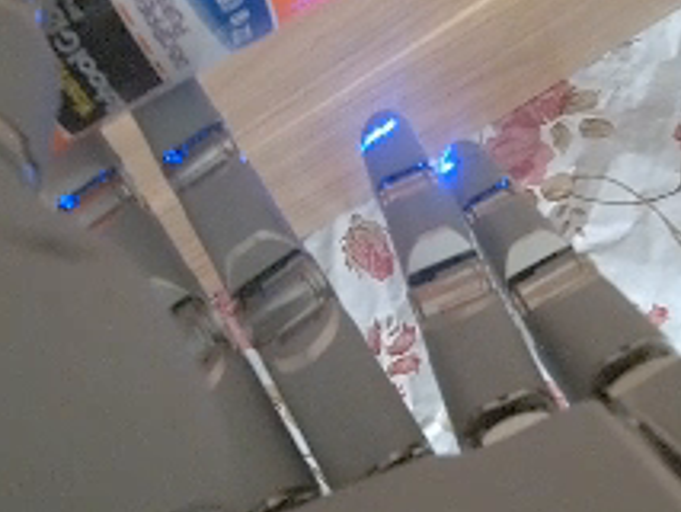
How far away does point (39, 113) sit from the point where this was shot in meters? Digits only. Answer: 0.088
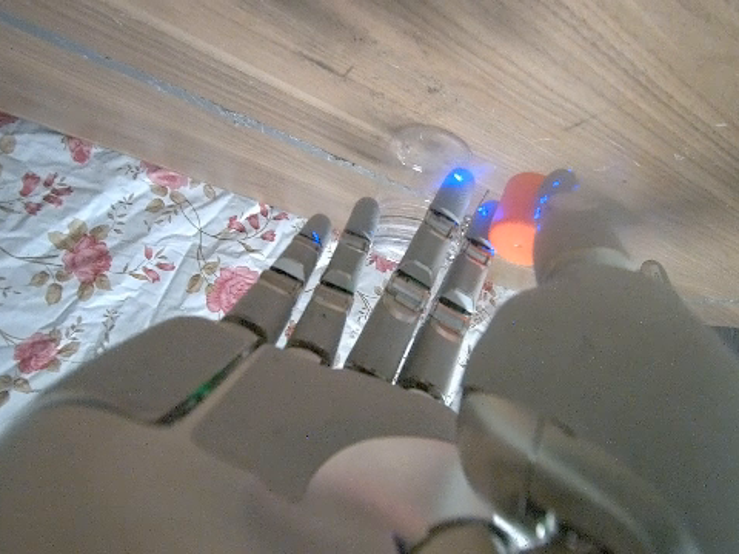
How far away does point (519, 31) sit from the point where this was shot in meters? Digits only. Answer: 0.171
